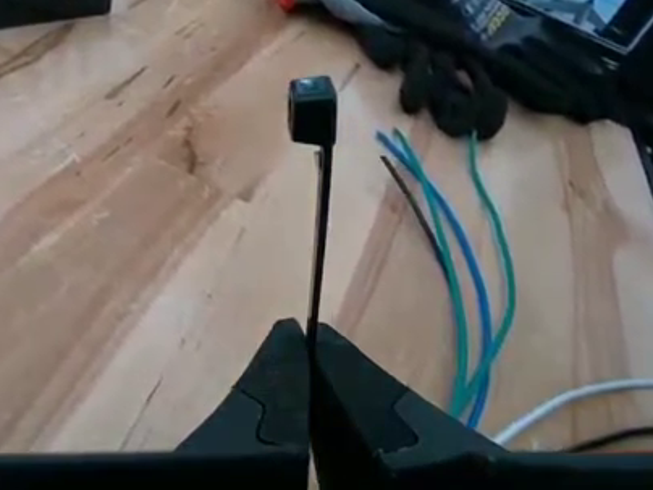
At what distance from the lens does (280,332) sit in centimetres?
10.0

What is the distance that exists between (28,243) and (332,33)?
0.793 feet

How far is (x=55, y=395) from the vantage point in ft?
0.384

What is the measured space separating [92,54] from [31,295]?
0.438ft

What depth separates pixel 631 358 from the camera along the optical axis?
0.203 meters

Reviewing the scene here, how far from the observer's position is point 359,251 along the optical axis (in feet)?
0.624

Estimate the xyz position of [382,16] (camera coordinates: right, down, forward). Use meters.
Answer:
(0.032, -0.137, 0.324)

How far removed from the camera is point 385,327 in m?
0.169

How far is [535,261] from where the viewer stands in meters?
0.226

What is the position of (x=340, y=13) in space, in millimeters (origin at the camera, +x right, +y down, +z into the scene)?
(7, -139, 320)

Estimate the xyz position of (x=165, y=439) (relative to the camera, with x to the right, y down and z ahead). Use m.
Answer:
(-0.039, 0.047, 0.121)

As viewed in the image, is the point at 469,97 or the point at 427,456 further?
the point at 469,97

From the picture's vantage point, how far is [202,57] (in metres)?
0.250

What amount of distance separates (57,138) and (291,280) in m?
0.097

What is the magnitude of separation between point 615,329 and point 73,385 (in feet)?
0.634

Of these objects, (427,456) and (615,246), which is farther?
(615,246)

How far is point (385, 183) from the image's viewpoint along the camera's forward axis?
227 millimetres

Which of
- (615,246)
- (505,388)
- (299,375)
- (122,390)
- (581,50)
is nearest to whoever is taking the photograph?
(299,375)

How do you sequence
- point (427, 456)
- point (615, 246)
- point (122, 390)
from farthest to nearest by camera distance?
point (615, 246) → point (122, 390) → point (427, 456)

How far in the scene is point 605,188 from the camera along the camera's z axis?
0.982 ft

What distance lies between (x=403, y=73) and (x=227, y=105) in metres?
0.129

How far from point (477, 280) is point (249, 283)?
0.089 m

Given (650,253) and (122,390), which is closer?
(122,390)
